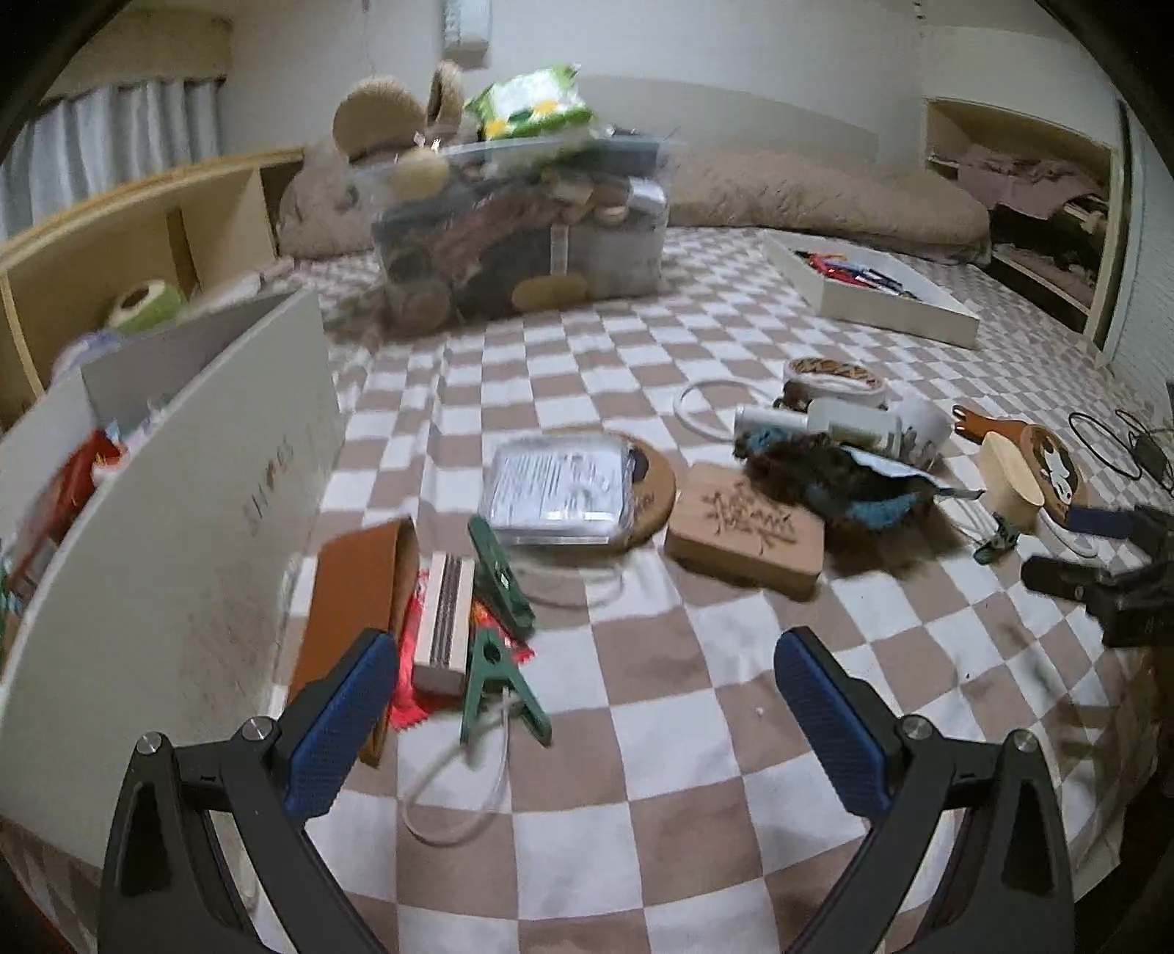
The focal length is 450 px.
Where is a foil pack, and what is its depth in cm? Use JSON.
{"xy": [562, 485], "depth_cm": 22.5}
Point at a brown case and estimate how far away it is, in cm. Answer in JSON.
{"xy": [353, 588], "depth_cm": 16.9}
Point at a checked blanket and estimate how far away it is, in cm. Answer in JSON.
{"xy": [661, 808], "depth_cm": 12.2}
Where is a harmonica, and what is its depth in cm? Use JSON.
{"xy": [446, 621], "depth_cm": 15.6}
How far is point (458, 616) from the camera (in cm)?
15.9
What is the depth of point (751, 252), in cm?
66.9
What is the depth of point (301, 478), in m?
0.21
